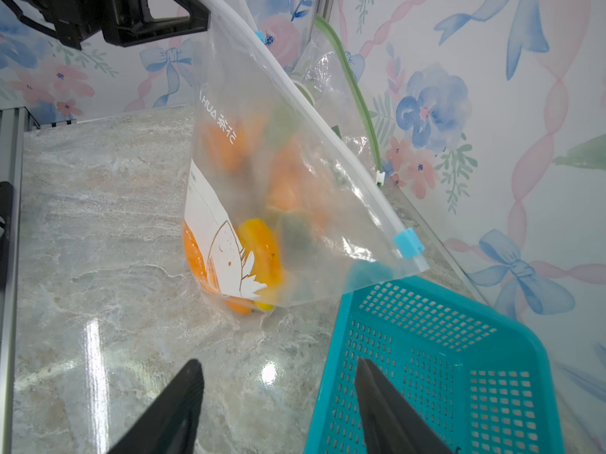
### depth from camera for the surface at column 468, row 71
17.3 in

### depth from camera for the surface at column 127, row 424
12.0 in

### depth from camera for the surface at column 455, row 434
15.1 in

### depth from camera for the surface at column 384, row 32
21.5 in

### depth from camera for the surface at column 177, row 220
18.0 in

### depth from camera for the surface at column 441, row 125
19.7 in

